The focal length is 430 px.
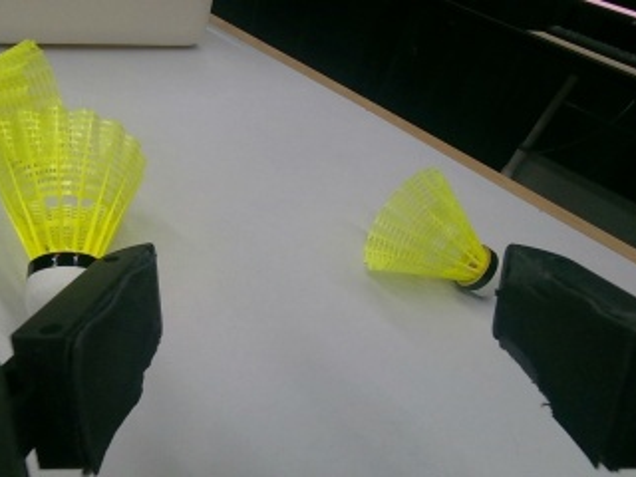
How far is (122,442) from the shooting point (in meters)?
0.135

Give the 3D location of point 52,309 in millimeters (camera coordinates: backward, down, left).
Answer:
(-65, 11, 42)

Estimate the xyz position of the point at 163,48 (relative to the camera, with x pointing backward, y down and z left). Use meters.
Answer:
(-0.424, -0.191, 0.155)

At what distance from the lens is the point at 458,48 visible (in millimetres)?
1524

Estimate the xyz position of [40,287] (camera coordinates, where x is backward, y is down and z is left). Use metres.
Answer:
(-0.139, 0.016, 0.093)

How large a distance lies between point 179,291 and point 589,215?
5.594 feet

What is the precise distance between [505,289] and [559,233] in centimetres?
32.8

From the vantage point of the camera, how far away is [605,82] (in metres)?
0.980

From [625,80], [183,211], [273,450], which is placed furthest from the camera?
[625,80]

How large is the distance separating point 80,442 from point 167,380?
10.1cm

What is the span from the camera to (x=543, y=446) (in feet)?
0.640

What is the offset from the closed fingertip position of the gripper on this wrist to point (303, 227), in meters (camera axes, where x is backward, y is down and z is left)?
(-0.149, -0.013, 0.011)

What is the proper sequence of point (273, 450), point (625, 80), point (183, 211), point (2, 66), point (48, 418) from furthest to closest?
point (625, 80), point (183, 211), point (2, 66), point (273, 450), point (48, 418)

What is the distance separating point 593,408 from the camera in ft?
0.244

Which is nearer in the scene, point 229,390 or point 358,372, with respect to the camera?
point 229,390

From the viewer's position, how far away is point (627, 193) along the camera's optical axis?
1494mm

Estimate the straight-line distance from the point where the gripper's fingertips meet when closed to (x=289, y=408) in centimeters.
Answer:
8.0

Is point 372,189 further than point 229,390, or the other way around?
point 372,189

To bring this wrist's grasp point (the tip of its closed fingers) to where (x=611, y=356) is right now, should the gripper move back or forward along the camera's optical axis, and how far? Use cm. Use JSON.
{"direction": "back", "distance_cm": 4.2}

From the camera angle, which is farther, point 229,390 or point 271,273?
point 271,273

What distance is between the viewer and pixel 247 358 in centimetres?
17.7

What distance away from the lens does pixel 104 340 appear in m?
0.067

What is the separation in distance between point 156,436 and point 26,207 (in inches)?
3.86

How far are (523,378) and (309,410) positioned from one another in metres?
0.121

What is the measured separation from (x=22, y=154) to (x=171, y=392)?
109 millimetres

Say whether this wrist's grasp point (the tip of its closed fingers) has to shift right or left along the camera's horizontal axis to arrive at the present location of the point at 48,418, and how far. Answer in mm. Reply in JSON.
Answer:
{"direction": "left", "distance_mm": 40}

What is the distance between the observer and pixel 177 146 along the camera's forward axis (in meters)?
0.287
